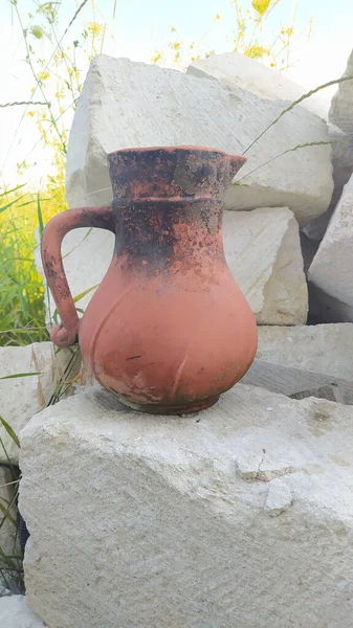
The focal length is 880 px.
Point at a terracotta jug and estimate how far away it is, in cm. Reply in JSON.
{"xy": [159, 283], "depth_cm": 78.5}
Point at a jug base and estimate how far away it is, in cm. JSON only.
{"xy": [171, 407], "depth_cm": 80.8}
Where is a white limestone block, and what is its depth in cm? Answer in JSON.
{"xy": [196, 121], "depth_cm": 103.8}
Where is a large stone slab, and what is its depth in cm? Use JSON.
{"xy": [245, 258], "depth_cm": 102.3}
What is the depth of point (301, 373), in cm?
99.2
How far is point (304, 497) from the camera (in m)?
0.708
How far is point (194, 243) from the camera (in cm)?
79.1
